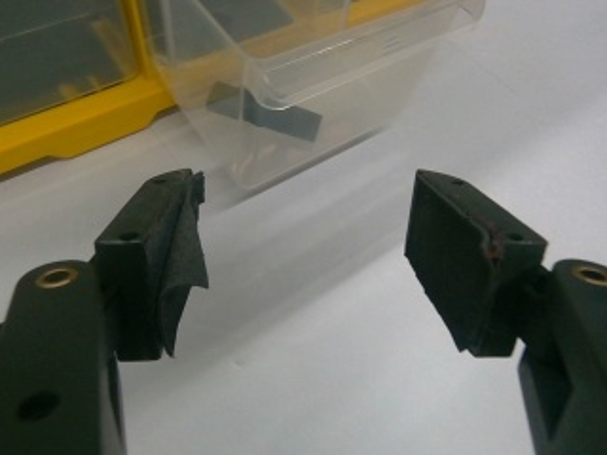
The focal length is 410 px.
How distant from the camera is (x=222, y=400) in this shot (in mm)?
171

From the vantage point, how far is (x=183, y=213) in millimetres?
96

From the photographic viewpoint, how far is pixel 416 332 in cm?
20.1

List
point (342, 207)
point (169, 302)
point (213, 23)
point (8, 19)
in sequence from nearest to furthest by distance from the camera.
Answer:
1. point (169, 302)
2. point (213, 23)
3. point (8, 19)
4. point (342, 207)

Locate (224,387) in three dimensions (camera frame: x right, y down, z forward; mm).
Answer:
(-34, 69, 174)

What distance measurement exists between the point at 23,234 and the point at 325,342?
0.515 ft

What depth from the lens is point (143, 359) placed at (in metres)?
0.08

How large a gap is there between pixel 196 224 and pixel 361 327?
122 millimetres

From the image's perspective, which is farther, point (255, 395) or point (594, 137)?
point (594, 137)

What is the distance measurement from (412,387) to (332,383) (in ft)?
0.12

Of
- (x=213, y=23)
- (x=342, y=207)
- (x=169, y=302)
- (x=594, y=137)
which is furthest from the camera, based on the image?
(x=594, y=137)

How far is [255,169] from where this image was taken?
0.634ft

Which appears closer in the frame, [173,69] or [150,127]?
[173,69]

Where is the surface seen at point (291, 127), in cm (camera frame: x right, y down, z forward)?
(-0.6, -4.5, 18.4)

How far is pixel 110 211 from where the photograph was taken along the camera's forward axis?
0.21m

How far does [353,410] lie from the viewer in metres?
0.18

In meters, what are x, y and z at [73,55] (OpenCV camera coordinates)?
(-0.115, -0.086, 0.197)

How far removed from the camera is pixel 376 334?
0.20 metres

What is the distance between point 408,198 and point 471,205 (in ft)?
0.50

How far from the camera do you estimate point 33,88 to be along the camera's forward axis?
0.640ft

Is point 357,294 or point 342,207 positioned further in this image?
point 342,207

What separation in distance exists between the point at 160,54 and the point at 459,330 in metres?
0.19

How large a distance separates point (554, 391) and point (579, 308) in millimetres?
15
